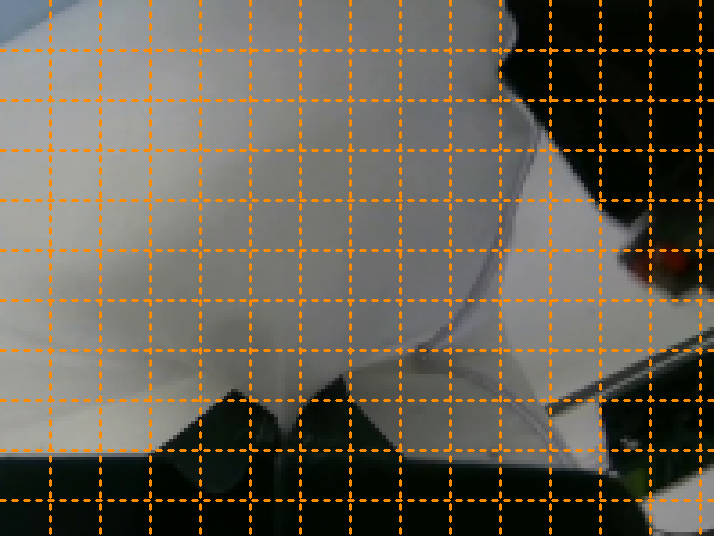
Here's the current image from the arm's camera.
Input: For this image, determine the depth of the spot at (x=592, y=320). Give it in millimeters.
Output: 450 mm
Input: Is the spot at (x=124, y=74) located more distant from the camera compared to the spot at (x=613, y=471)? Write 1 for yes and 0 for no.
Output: 0
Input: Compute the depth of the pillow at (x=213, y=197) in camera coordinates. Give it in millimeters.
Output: 329 mm
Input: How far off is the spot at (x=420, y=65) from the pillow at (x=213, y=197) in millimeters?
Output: 132 mm
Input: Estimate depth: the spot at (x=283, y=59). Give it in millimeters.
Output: 309 mm
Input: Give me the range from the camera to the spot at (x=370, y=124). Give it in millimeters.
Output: 325 mm
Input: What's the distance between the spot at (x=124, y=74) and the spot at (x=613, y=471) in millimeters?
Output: 465 mm
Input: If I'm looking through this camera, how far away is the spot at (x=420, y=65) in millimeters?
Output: 322 mm
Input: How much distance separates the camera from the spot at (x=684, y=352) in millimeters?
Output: 483 mm
